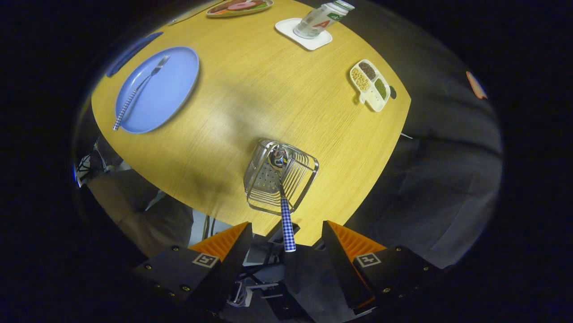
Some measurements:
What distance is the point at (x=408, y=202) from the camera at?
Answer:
The camera is 16.0 inches from the point at (x=408, y=202).
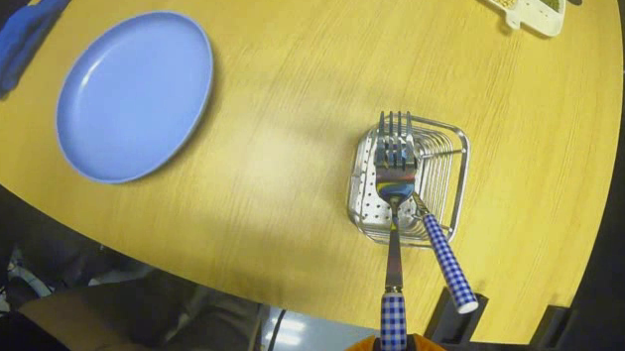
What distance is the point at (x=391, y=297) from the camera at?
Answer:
The camera is 5.1 inches from the point at (x=391, y=297).
